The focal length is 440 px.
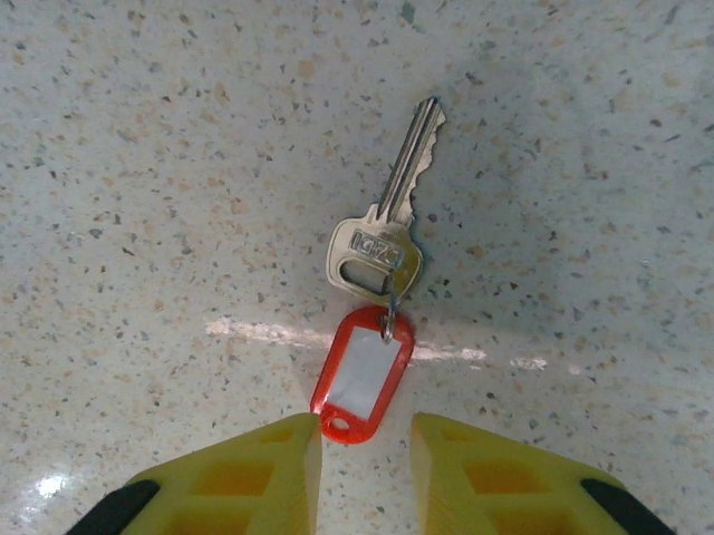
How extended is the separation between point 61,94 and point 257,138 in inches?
2.40

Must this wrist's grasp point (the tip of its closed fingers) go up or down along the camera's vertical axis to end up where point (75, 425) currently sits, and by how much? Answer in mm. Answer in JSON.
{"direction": "down", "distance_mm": 24}

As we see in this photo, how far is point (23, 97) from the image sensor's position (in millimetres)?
127

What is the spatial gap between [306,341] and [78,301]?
0.081 meters

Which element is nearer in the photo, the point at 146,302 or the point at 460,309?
the point at 460,309

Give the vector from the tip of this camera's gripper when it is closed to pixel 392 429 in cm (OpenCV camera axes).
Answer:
(0.9, 1.3, 4.0)

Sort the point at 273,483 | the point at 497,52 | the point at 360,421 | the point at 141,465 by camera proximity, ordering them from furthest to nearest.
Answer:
the point at 141,465
the point at 360,421
the point at 497,52
the point at 273,483

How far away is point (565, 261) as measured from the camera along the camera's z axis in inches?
4.20

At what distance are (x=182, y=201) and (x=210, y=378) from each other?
0.058 meters

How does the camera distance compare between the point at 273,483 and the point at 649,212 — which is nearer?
the point at 273,483

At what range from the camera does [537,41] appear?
0.094 meters

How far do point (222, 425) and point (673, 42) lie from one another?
0.160 m

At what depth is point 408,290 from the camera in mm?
118

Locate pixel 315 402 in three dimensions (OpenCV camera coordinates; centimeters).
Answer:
(-1.3, 4.0, 13.4)

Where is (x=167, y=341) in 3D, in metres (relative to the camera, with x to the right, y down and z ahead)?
(-0.062, 0.023, 0.142)

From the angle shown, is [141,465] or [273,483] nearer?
[273,483]

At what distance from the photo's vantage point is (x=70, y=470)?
172 millimetres

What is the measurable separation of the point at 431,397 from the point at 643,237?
0.068 meters

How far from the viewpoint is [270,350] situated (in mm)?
134

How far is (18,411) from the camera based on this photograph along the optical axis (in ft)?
0.553

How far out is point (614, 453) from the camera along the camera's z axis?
11.9 cm

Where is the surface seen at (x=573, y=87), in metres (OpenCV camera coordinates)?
(0.047, -0.041, 0.095)

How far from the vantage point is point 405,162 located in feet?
0.355

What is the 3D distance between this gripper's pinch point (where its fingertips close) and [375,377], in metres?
0.036

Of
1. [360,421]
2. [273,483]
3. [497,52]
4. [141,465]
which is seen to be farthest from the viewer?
[141,465]

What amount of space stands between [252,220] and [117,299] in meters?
0.057

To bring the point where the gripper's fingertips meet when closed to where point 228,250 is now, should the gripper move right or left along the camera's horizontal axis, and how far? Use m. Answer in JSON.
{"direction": "left", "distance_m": 0.039}
